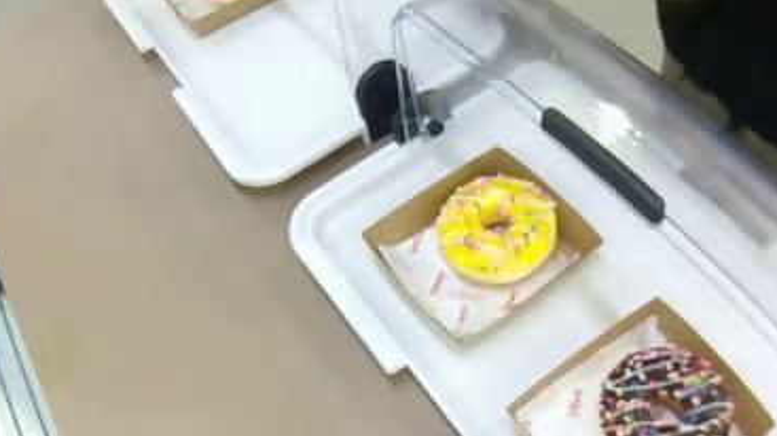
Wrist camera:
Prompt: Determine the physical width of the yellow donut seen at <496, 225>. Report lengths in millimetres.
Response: The yellow donut seen at <496, 225>: about 93 mm.

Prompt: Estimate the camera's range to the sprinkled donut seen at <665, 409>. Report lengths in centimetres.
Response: Roughly 46.9 cm.

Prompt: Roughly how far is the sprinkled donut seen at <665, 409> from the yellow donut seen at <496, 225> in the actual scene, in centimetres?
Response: The distance is about 19.6 cm.

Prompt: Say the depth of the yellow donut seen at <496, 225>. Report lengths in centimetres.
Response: About 58.5 cm.

